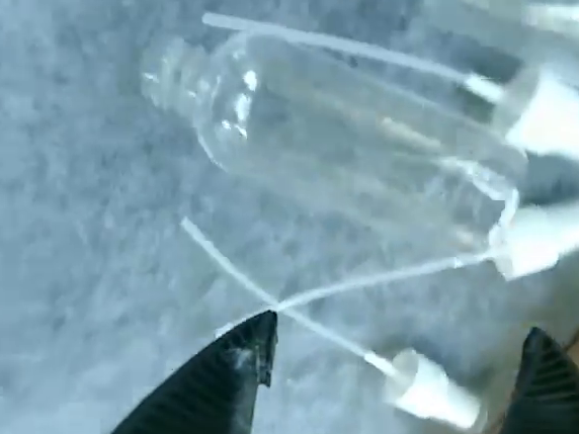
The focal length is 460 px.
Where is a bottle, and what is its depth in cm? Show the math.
Pixel: (282, 114)
Endpoints: (146, 54), (508, 218)
Size in pixels = sqrt((508 - 146)^2 + (218 - 54)^2) = 397 px
Actual size ≈ 13.7 cm
Distance from the camera = focal length * actual size / size in pixels = 460 * 13.7 / 397 = 15.9 cm
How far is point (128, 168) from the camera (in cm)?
16.2
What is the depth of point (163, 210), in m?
0.168
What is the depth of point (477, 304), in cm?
18.6
